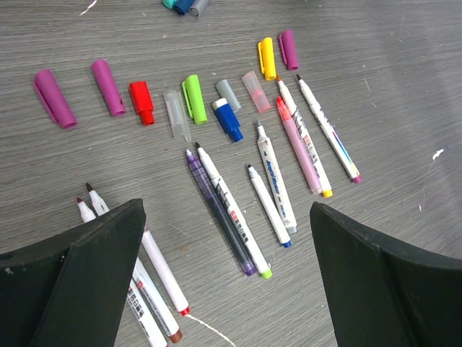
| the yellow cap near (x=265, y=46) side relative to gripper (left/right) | right |
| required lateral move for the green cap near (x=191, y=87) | left |
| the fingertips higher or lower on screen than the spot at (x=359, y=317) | higher |
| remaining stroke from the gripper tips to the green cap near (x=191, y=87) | 13 centimeters |
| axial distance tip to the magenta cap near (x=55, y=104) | 8 centimeters |
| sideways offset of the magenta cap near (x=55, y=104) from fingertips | 12 centimeters to the left |
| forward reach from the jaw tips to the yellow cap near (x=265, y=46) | 20 centimeters |
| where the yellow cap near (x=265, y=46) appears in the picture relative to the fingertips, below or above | above |
